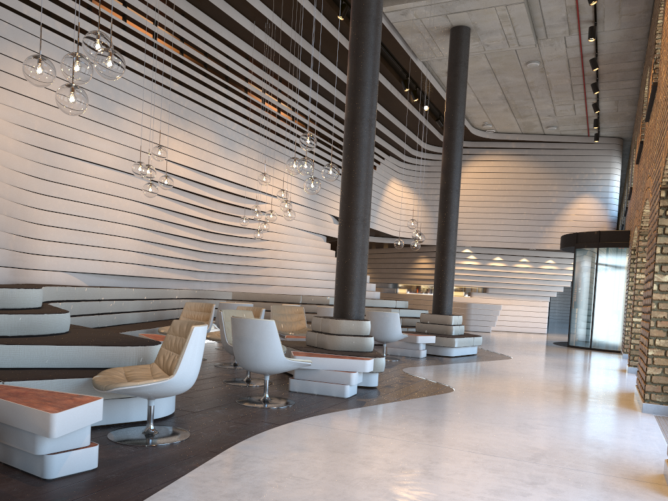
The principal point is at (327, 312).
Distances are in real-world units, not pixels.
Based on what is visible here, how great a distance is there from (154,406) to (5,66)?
4.64m

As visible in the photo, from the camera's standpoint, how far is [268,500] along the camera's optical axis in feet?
9.07

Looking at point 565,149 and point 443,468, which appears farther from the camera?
point 565,149

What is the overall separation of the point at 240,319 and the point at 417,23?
812cm

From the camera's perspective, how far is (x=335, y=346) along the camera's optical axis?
651 cm

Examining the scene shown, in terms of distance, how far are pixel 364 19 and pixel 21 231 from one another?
4.56 m

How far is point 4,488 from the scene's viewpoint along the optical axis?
2751 mm

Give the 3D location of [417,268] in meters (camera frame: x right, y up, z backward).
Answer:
(3.17, 1.55, -20.12)

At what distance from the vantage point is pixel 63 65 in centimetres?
313

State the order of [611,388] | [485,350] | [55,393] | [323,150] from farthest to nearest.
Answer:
[323,150] → [485,350] → [611,388] → [55,393]

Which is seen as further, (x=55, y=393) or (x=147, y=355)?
(x=147, y=355)

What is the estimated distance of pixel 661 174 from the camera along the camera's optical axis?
555 centimetres

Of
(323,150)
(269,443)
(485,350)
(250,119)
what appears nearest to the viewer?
(269,443)

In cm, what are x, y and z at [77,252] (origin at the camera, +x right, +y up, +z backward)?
(-321, 78, -738)

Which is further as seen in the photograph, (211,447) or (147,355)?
(147,355)

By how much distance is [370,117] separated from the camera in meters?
6.68

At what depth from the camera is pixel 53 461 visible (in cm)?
289

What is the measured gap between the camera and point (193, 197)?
9.61 metres

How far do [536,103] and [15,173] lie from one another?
41.9ft

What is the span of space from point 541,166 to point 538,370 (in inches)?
432

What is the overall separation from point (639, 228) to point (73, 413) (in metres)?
8.82

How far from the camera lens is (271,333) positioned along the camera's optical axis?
4833 millimetres

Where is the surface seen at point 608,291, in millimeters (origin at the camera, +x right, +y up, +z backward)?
(6449, 476, -13170)
